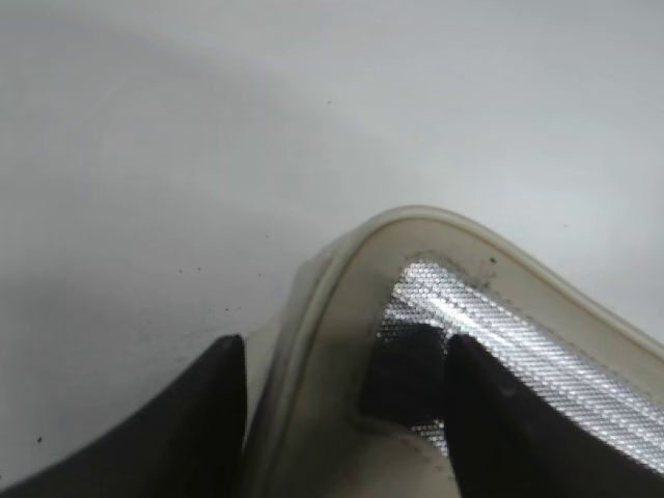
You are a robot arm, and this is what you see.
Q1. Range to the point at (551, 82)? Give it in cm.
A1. About 35.0 centimeters.

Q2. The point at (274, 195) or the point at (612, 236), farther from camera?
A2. The point at (612, 236), by depth.

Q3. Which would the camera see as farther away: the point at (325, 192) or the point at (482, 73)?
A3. The point at (482, 73) is further.

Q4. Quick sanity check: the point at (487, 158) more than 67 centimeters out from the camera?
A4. Nope.

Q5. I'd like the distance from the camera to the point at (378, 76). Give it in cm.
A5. I'd estimate 31.4 centimeters.

